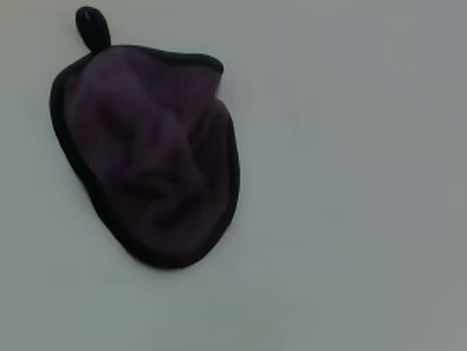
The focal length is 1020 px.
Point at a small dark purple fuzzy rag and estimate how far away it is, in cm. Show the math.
Position in the image: (141, 126)
Edges: (53, 109), (238, 185)
Span in the image = √((238 − 53)² + (185 − 109)²) = 200 px
Actual span ≈ 12.4 cm
Distance = focal length × actual span ÷ span in the image = 1020 × 12.4 ÷ 200 = 63.2 cm
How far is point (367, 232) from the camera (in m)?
0.60
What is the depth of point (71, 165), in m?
0.61
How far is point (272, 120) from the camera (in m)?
0.64
